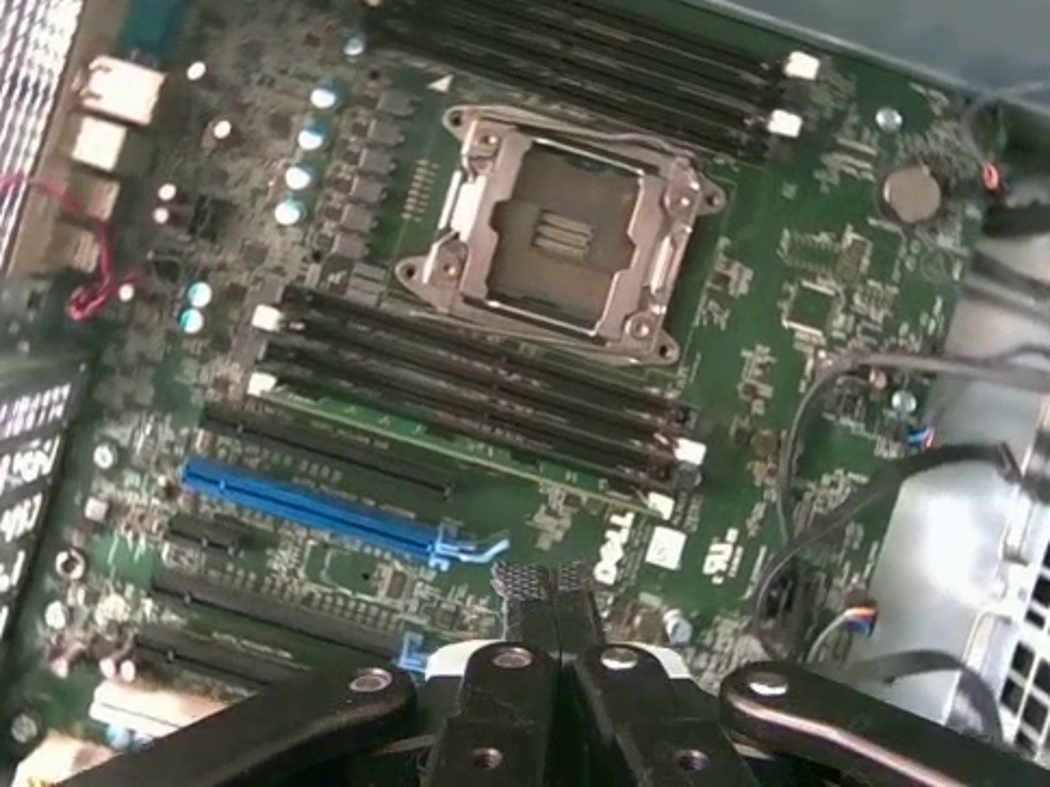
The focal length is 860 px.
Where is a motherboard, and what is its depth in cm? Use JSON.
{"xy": [504, 235], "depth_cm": 29.8}
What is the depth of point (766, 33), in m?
0.303
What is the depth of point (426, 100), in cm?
30.0
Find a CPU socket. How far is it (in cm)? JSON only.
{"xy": [567, 222], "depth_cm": 30.0}
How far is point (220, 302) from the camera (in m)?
0.299
